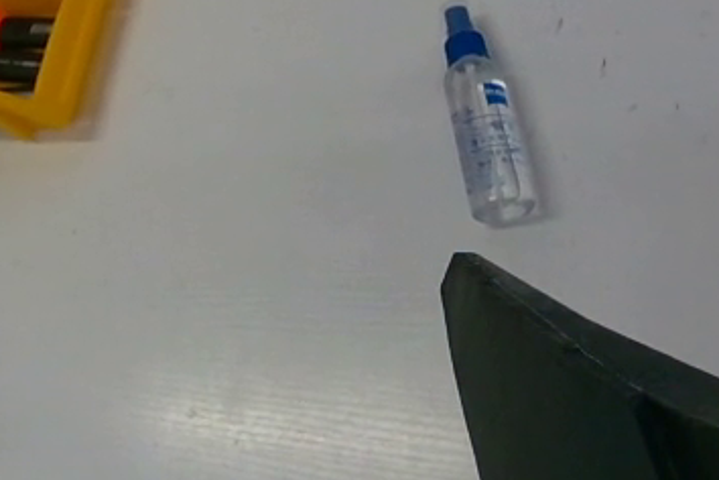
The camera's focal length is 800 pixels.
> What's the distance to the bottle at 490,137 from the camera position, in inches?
16.0 in
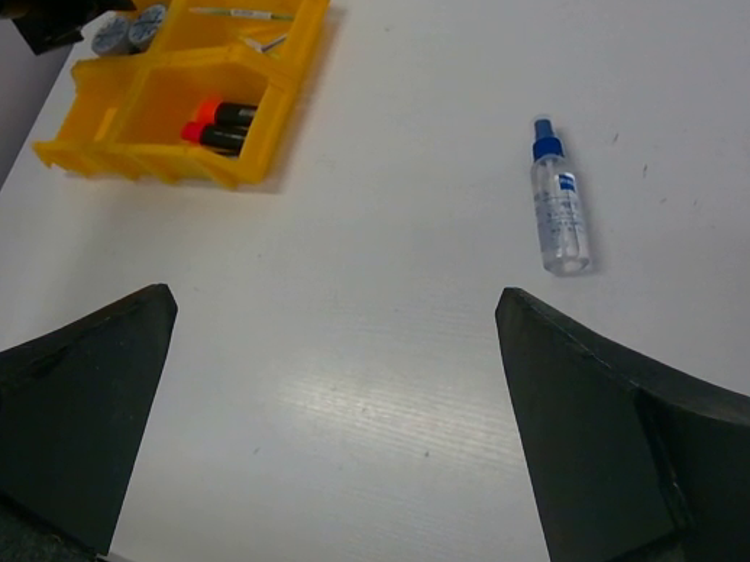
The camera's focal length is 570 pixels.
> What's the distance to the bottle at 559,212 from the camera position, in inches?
16.2 in
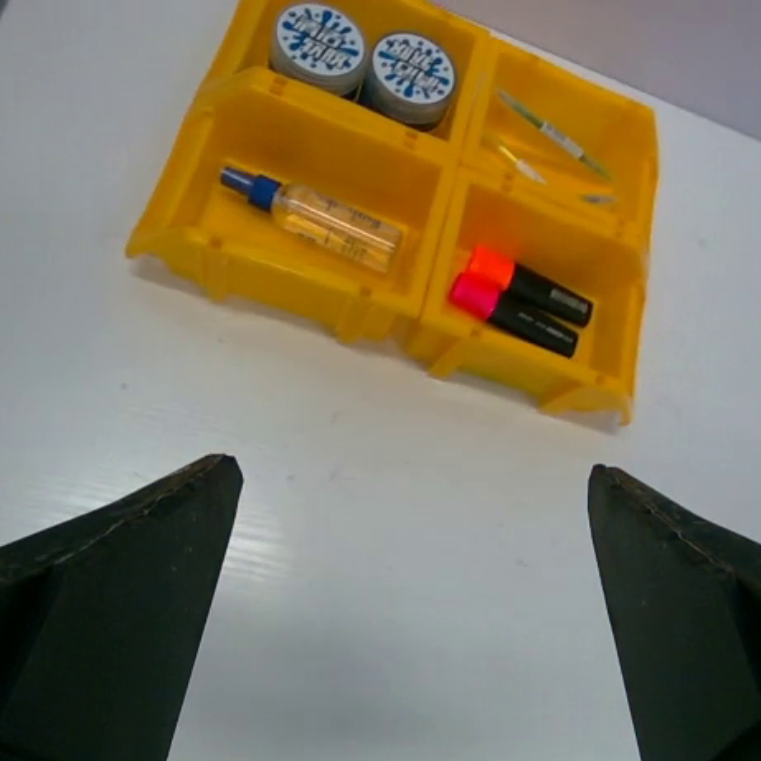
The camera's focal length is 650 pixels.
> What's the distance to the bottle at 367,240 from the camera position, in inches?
18.0 in
